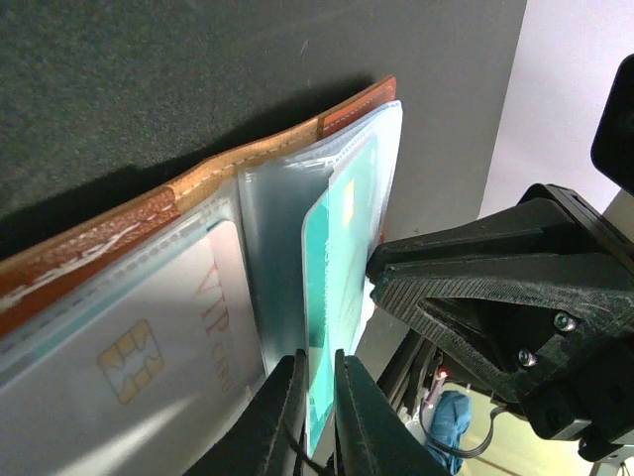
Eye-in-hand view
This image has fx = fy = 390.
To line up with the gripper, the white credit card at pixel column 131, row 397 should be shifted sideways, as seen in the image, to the right.
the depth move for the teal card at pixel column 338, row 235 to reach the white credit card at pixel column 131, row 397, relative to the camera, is closer
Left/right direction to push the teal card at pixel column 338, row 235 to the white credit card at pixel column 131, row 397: left.
